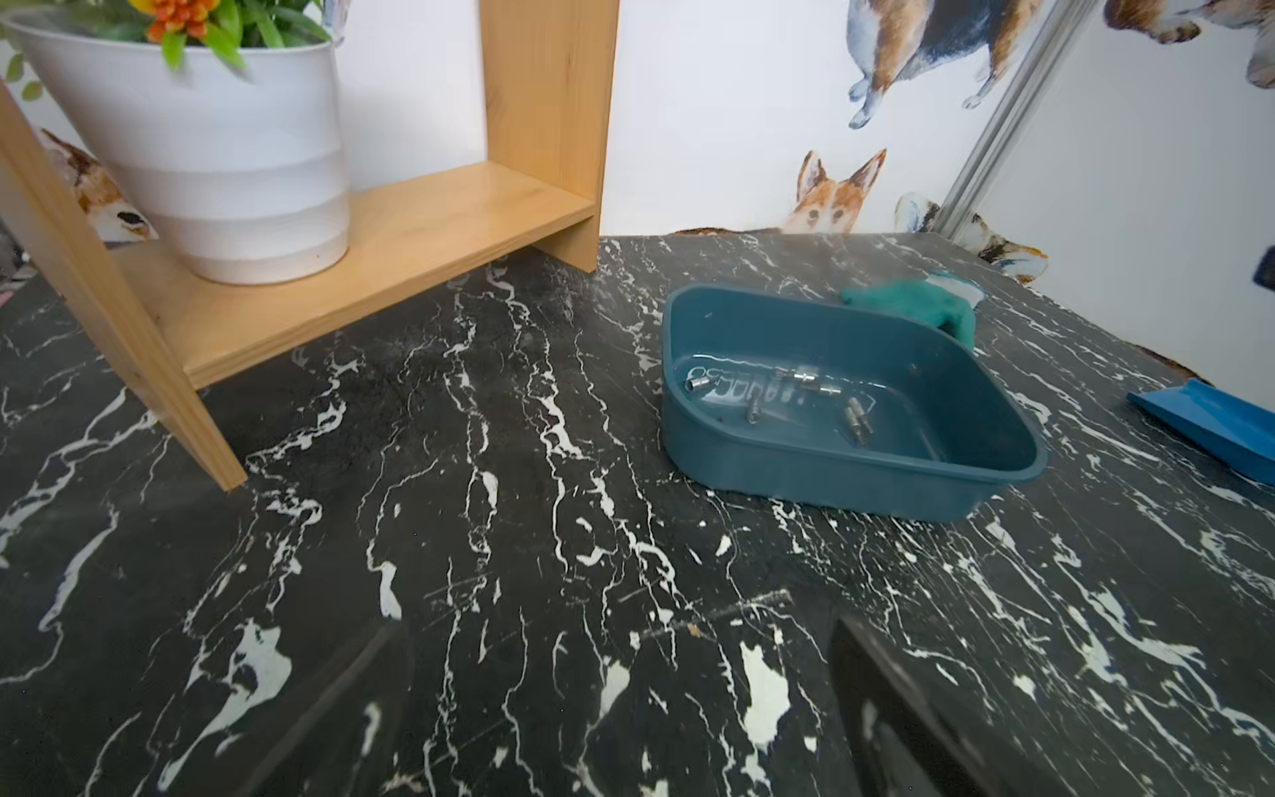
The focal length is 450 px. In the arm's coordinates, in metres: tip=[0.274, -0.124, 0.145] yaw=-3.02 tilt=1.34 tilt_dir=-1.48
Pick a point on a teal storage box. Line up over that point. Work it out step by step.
Teal storage box: pixel (772, 363)
Spot straight below the gripper: (579, 790)
Gap right in the image ≈ 0.150 m
Gap up in the image ≈ 0.277 m
Image right, in the arm's axes = (cos(yaw), sin(yaw)) = (cos(-3.02), sin(-3.02)) = (-0.993, -0.121)
Image up, in the arm's axes = (-sin(yaw), cos(yaw)) = (0.121, -0.993)
Move = gap right × image right + gap up × image up = 0.150 × (-0.993, -0.121) + 0.277 × (0.121, -0.993) = (-0.115, -0.293) m
Target = tip + move = (0.274, -0.124) + (-0.115, -0.293) = (0.159, -0.417) m
Distance to move = √((-0.115)² + (-0.293)²) = 0.315 m
Lined up before the move (within 0.02 m)? 0.315 ≥ 0.02, so no
